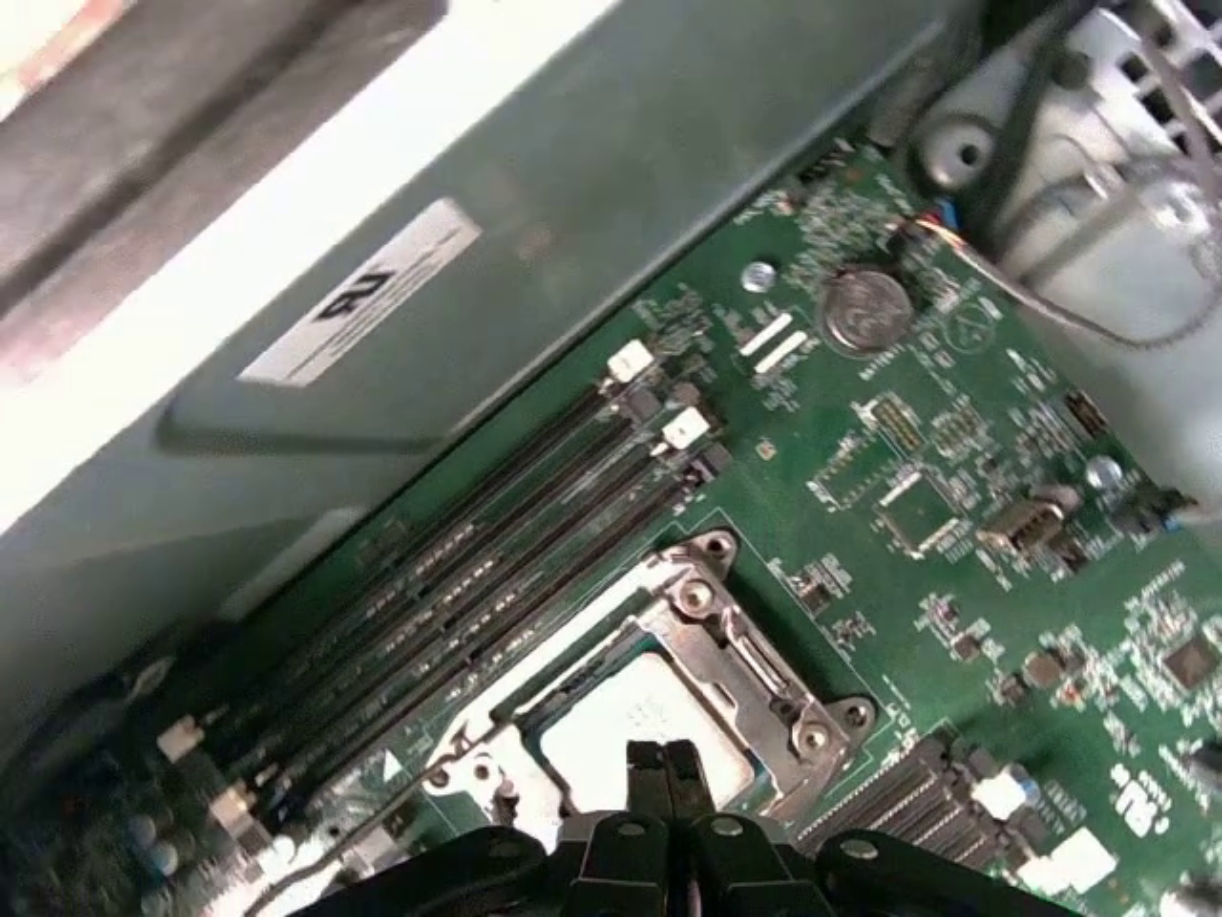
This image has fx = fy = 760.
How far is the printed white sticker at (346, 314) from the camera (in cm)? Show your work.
Real size ≈ 3.0 cm
Edge pixels: (269, 383), (462, 213)
Size in pixels = √((462 − 269)² + (383 − 213)²) = 257 px
Distance from the camera = focal length × real size / size in pixels = 760 × 3.0 / 257 = 8.9 cm
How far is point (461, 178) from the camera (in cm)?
7.9
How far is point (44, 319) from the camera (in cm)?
4.7
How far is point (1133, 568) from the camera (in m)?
0.191
